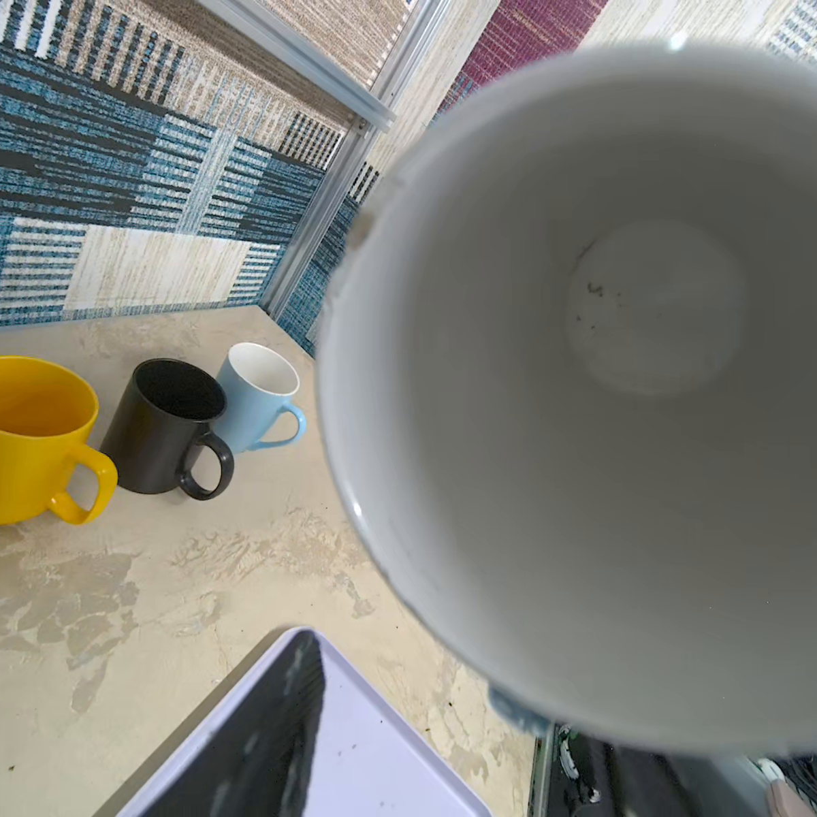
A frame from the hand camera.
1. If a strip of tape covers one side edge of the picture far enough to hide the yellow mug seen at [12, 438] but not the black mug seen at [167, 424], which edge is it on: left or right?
Left.
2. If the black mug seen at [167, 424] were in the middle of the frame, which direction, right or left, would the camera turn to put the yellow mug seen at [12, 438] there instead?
Left.
